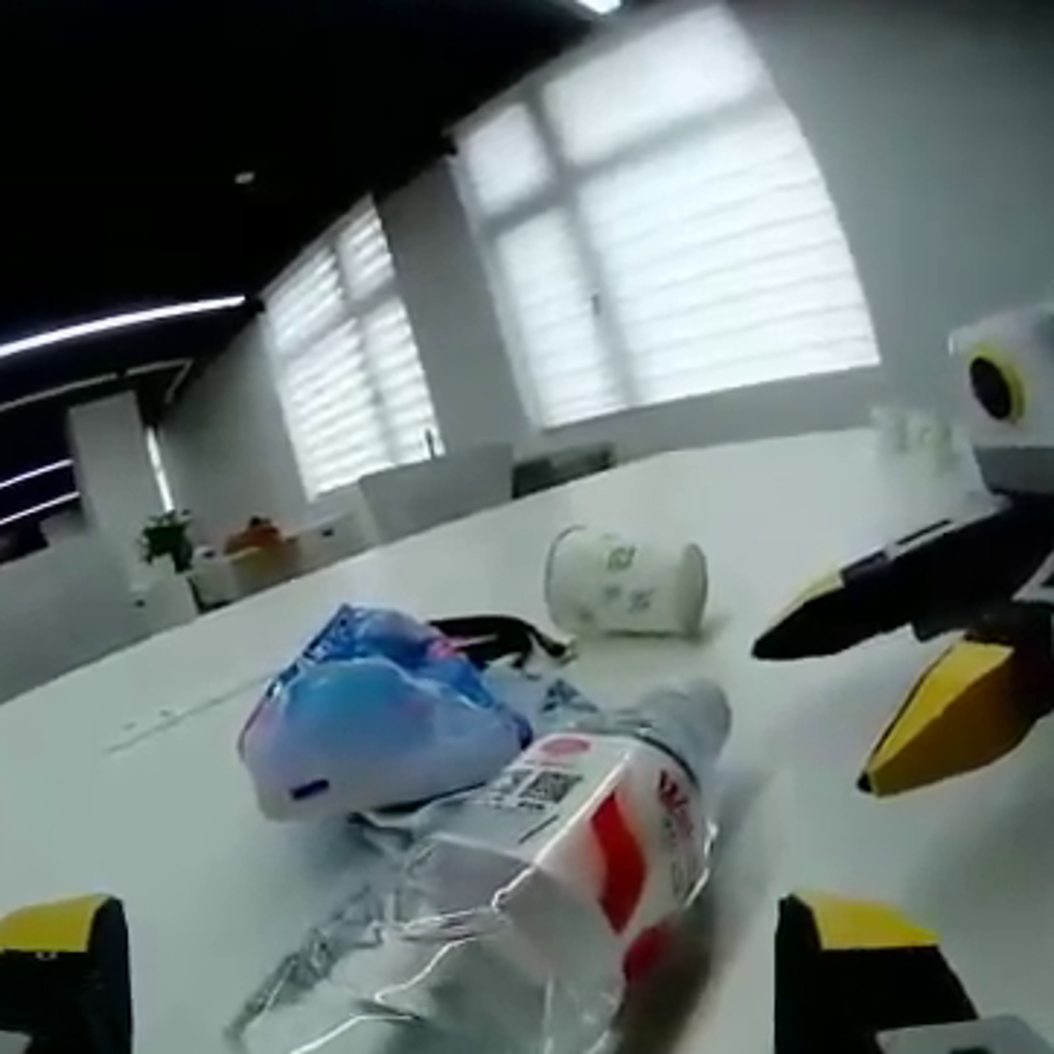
Prompt: I'm curious how wide the matt paper cup is. Measure in millimetres.
Response: 59

Prompt: Between the shiny blue plastic bag and the matt paper cup, which is nearer the lens?
Response: shiny blue plastic bag

Prompt: The length of the matt paper cup is what in millimetres?
Response: 98

Prompt: Quick check: how far is the matt paper cup at [624, 580] from the shiny blue plastic bag at [371, 720] in millimetres?
Response: 194

